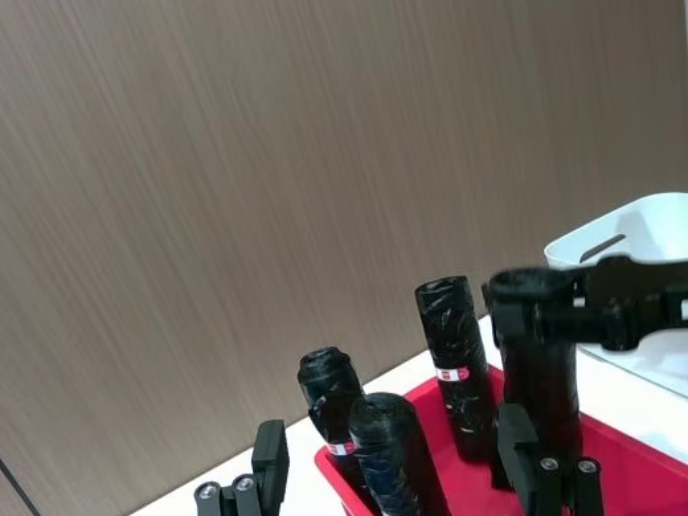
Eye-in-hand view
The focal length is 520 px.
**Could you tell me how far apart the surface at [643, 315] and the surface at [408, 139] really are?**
38.4 cm.

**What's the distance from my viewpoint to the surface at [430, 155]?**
61.7 cm.

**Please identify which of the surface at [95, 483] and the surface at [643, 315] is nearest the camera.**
The surface at [643, 315].

